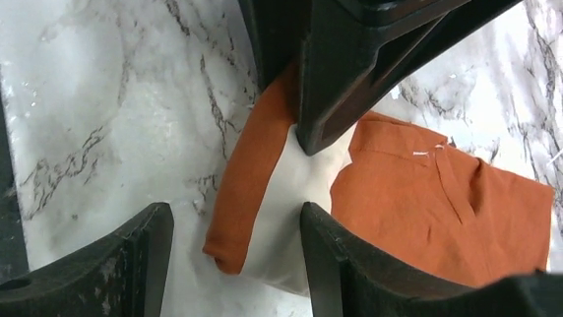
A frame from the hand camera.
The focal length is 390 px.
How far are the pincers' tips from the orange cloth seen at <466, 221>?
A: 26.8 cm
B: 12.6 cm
B
